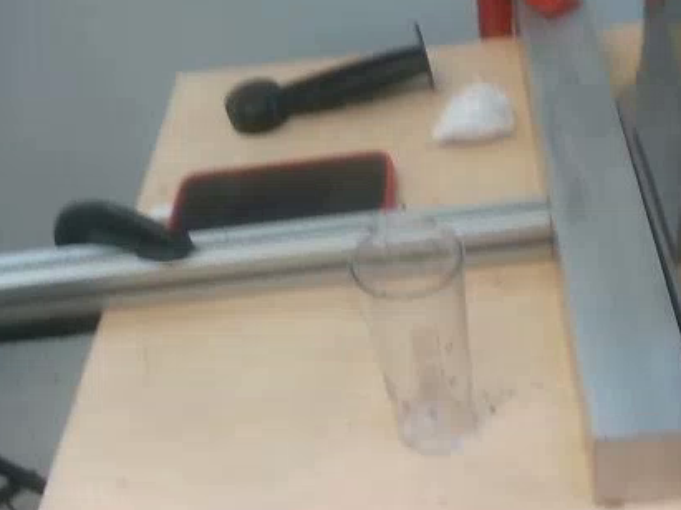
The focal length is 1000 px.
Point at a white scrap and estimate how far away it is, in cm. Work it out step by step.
Pixel: (474, 113)
Opposite edges: (438, 113), (514, 113)
Apparent span = 514 - 438 = 76 px
Physical span ≈ 5.2 cm
Depth = focal length · physical span / apparent span = 1000 · 5.2 / 76 = 68.4 cm
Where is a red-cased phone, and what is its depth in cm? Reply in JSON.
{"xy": [285, 191], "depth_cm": 65.6}
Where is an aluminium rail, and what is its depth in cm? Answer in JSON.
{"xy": [222, 252], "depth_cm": 60.1}
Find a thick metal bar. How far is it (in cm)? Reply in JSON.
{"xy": [603, 237], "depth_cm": 53.6}
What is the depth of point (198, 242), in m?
0.610
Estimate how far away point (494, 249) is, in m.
0.599
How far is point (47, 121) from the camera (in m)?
1.380
